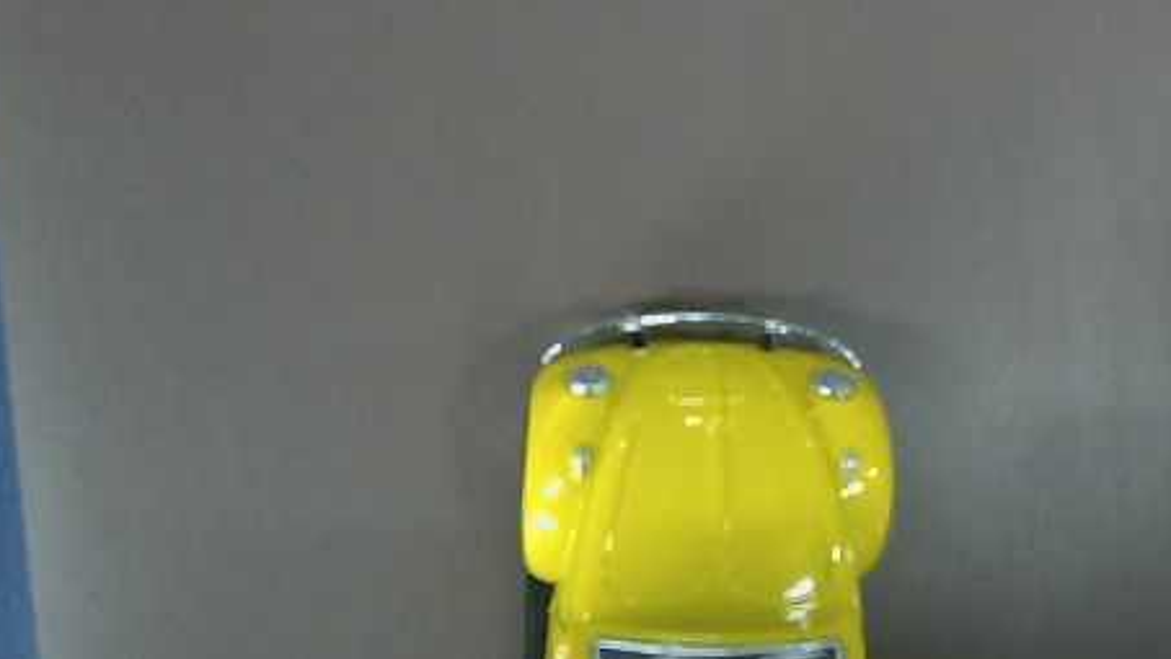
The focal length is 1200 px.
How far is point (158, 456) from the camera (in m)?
0.165
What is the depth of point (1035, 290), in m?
0.169
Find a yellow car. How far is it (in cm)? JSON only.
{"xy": [706, 448], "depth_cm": 14.3}
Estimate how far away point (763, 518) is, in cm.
14.1
